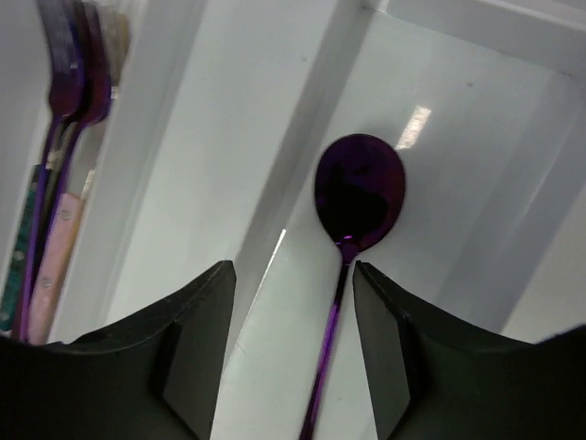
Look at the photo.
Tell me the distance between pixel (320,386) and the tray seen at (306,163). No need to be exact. About 4 inches
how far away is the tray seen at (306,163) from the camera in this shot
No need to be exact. About 7 inches
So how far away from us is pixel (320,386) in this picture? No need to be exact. About 7 inches
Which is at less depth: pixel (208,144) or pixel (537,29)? Pixel (537,29)
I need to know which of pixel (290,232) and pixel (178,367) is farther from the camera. Pixel (290,232)
